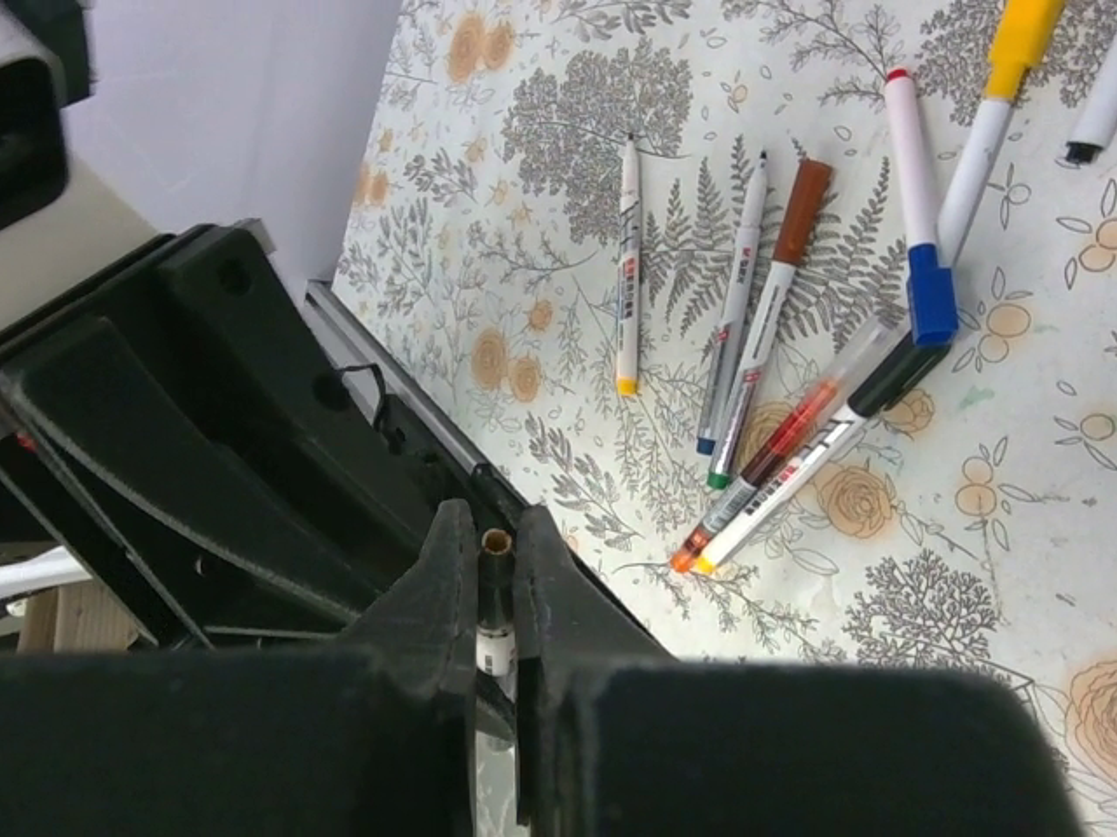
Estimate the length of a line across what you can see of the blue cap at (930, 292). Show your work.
Actual span: about 3.5 cm
Edge pixels: (923, 244), (938, 344)
Span in the image = sqrt((938 - 923)^2 + (344 - 244)^2) = 101 px
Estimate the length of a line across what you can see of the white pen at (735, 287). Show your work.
Actual span: about 12.5 cm
Edge pixels: (708, 453), (756, 166)
Span in the image = sqrt((756 - 708)^2 + (453 - 166)^2) = 291 px
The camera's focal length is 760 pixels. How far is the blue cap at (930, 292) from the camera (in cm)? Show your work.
Depth = focal length * actual span / span in the image = 760 * 3.5 / 101 = 26.3 cm
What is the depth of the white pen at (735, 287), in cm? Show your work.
Depth = focal length * actual span / span in the image = 760 * 12.5 / 291 = 32.6 cm
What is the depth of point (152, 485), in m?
0.15
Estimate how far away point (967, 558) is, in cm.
25.7
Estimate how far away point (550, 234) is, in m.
0.44
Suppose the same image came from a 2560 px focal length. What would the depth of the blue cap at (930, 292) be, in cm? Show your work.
Depth = focal length * actual span / span in the image = 2560 * 3.5 / 101 = 88.7 cm
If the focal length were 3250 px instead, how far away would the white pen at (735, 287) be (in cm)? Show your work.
Depth = focal length * actual span / span in the image = 3250 * 12.5 / 291 = 139.6 cm
